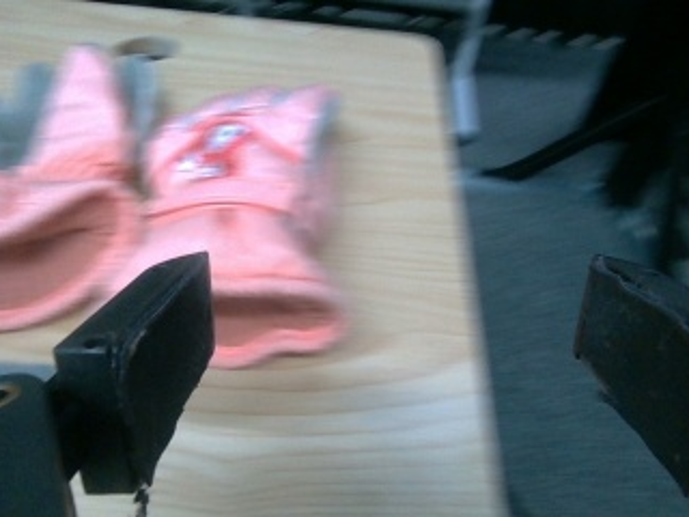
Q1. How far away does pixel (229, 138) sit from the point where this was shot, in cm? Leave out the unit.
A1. 23.0

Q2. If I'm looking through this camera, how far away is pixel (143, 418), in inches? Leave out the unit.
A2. 2.7

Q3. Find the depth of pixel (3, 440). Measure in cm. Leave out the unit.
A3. 5.2

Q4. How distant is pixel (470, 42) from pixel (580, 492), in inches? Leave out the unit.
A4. 52.3

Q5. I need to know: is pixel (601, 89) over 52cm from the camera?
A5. yes

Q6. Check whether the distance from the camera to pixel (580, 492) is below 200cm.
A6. yes

